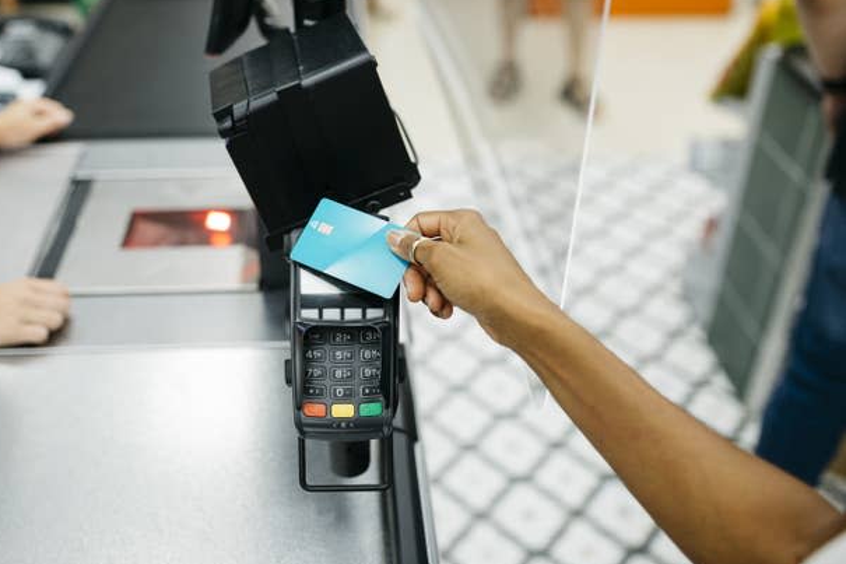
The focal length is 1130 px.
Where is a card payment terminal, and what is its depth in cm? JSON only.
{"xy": [343, 370], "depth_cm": 89.6}
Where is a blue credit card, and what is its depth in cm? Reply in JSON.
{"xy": [350, 248], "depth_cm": 91.3}
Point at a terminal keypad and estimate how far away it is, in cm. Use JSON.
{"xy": [343, 372], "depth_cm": 89.6}
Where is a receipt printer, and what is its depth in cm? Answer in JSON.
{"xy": [311, 126], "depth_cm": 93.6}
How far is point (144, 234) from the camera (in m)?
1.285
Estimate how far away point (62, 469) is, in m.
1.010
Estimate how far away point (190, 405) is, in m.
1.069
